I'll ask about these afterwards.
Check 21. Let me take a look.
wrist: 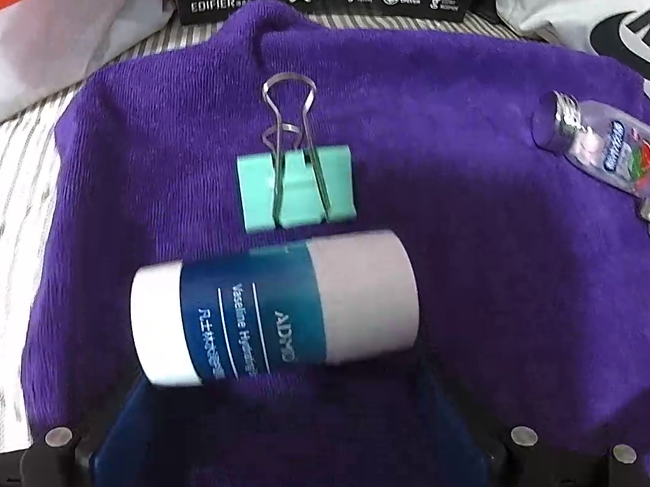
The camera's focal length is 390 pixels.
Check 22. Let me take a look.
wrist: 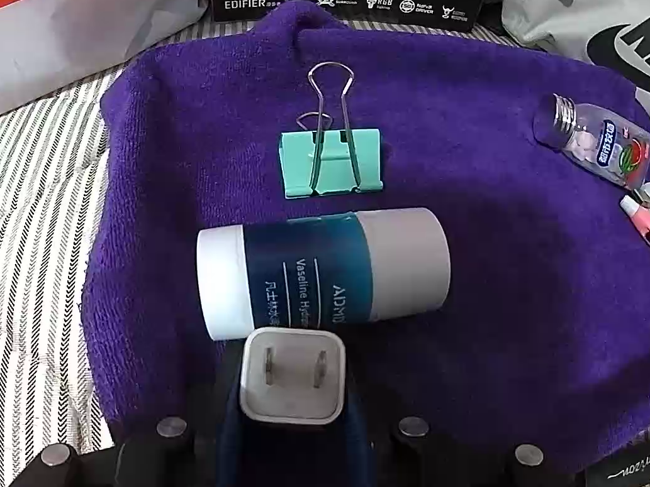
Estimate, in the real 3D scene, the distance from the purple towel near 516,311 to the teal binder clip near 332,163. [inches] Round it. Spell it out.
four inches
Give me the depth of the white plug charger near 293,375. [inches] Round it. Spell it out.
four inches
